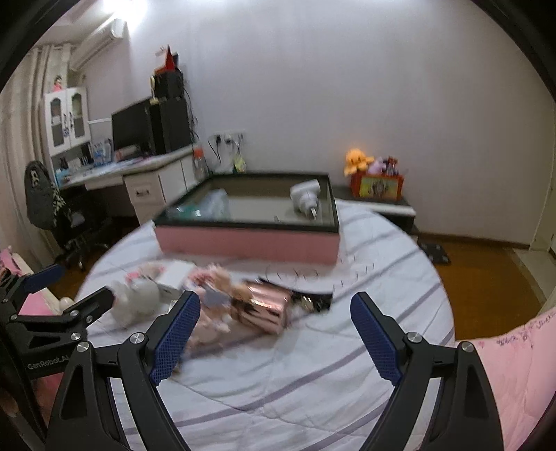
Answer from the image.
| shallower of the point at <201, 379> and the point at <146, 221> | the point at <201, 379> |
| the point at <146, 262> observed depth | 288mm |
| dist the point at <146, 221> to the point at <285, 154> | 1010mm |
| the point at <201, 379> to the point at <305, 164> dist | 1397mm |
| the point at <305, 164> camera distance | 1372mm |
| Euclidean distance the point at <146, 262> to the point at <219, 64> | 1451mm |
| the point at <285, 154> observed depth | 1359mm |
